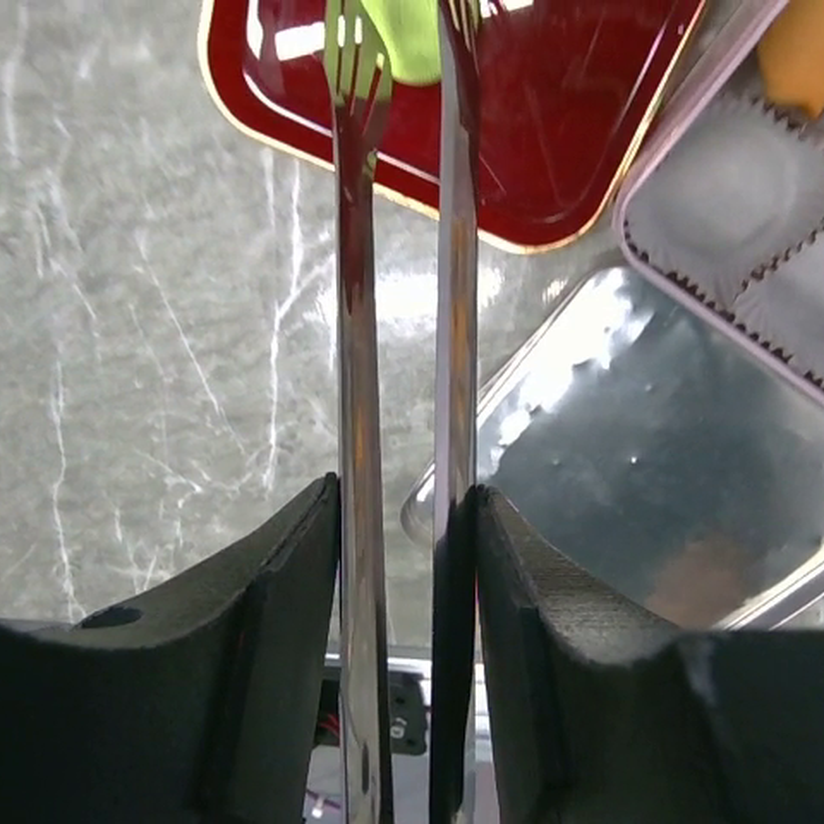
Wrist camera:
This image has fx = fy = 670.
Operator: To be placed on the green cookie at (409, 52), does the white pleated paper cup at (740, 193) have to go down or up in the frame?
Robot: up
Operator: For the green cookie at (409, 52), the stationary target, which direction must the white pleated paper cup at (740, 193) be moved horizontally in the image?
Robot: left
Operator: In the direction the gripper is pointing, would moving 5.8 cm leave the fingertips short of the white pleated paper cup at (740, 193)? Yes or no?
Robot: yes
